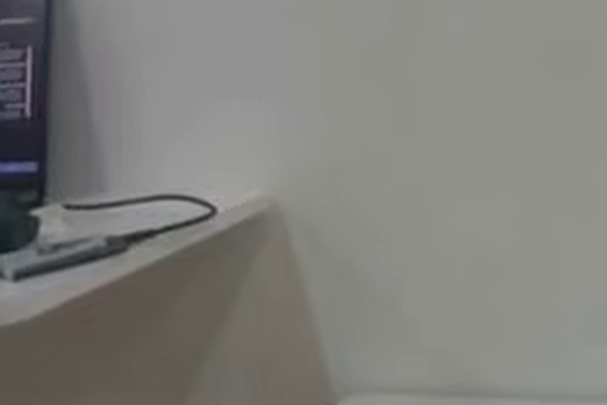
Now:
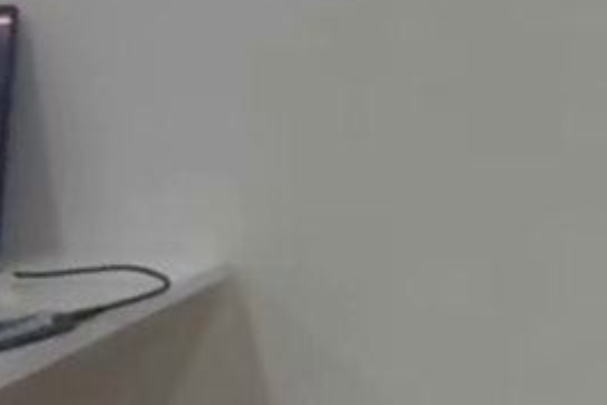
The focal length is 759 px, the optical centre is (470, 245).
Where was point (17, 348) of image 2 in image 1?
[74, 267]
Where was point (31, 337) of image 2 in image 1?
[86, 257]
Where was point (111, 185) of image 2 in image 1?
[152, 119]
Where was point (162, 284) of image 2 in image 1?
[209, 211]
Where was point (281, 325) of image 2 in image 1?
[325, 254]
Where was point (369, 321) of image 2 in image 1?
[412, 247]
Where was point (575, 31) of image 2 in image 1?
out of view
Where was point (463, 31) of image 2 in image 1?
out of view
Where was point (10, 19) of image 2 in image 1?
out of view
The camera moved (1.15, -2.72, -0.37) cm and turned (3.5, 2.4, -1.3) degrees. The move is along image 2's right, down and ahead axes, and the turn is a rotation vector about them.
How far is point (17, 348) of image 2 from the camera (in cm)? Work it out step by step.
Same point in image 1: (74, 267)
Lens distortion: small
With the camera's turn undone = (74, 267) rotated by (-3.5, -2.4, 1.3) degrees = (30, 305)
Disparity in y = 305 - 348 = -43 px
Pixels from centre = 305 - 245 = 60 px
Depth = (focal length * move down - pixels from centre * move ahead) / disparity = (759 * (-2.72) - 60 * (-0.37)) / (-43) = (-2064.48 - (-22.2)) / (-43) = -2042.28 / (-43) = 47.5 cm
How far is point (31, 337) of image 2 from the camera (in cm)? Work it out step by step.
Same point in image 1: (86, 257)
Lens distortion: small
With the camera's turn undone = (86, 257) rotated by (-3.5, -2.4, 1.3) degrees = (43, 295)
Disparity in y = 295 - 337 = -42 px
Pixels from centre = 295 - 245 = 50 px
Depth = (focal length * move down - pixels from centre * move ahead) / disparity = (759 * (-2.72) - 50 * (-0.37)) / (-42) = (-2064.48 - (-18.5)) / (-42) = -2045.98 / (-42) = 48.7 cm
